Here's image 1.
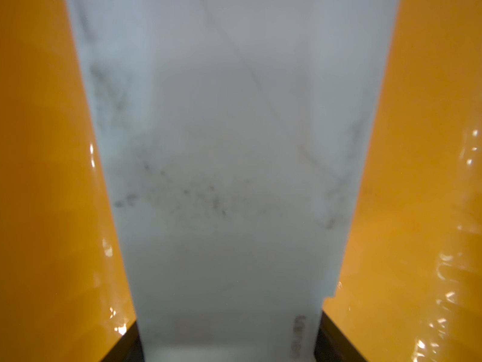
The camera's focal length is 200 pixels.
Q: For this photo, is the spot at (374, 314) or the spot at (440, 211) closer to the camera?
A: spot at (440, 211)
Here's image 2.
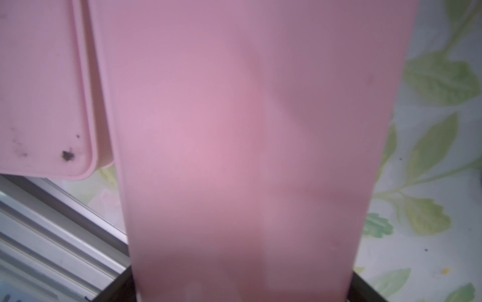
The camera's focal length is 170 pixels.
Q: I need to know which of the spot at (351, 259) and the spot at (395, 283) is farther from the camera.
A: spot at (395, 283)
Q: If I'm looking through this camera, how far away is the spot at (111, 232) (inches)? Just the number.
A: 5.9
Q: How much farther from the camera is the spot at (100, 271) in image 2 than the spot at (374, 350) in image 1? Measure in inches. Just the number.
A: 0.8
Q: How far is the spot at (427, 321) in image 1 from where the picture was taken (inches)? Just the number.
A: 5.0
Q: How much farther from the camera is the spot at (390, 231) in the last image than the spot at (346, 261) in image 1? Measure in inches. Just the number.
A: 1.1
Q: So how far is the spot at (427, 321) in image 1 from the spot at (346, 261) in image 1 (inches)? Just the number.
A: 2.6
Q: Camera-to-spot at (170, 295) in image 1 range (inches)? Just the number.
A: 2.7
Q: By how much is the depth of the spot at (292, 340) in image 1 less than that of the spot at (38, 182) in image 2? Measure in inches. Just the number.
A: 2.6
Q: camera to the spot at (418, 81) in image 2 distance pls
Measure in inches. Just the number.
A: 4.5
